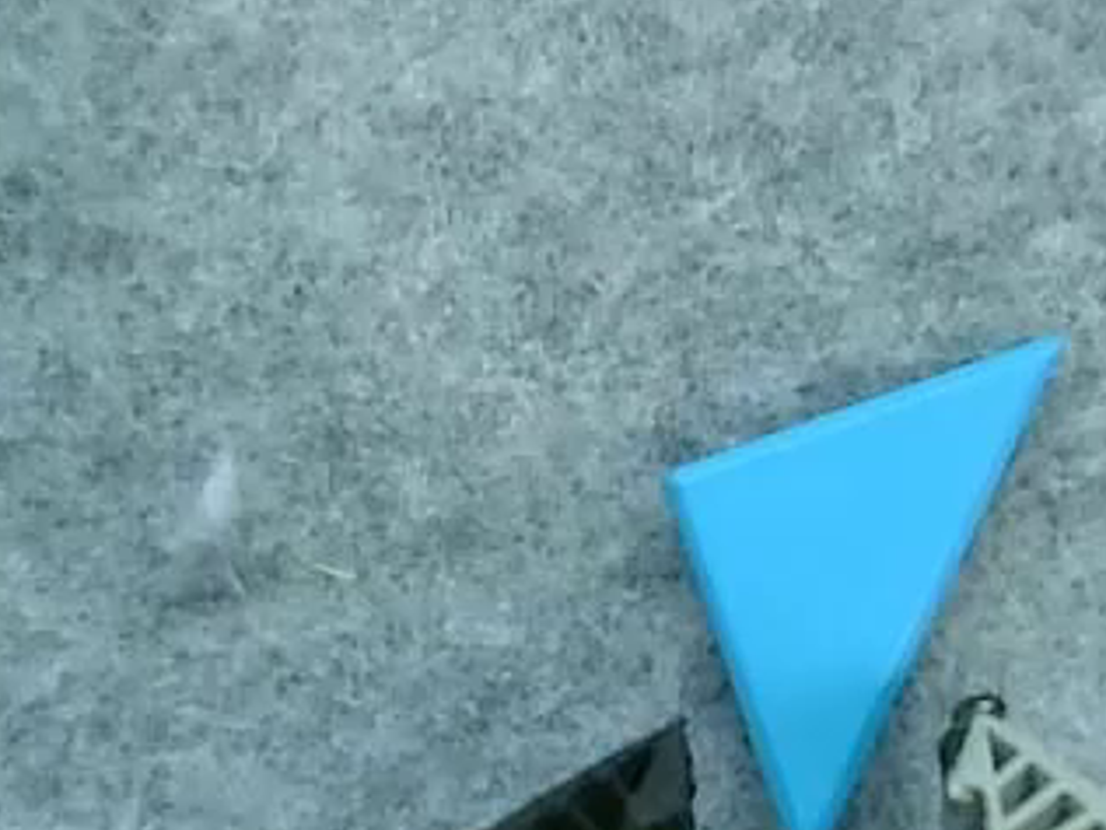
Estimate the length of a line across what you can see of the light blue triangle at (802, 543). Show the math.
Real span ~ 2.4 cm
Opposite edges: (669, 480), (935, 606)
Apparent span = sqrt((935 - 669)**2 + (606 - 480)**2) = 294 px
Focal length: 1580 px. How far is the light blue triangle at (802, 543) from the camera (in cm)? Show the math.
Depth = focal length * real span / apparent span = 1580 * 2.4 / 294 = 12.9 cm
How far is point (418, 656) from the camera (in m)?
0.14
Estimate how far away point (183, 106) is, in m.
0.15
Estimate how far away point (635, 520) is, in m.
0.14
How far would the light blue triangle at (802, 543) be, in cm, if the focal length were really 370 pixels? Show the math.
Depth = focal length * real span / apparent span = 370 * 2.4 / 294 = 3.0 cm
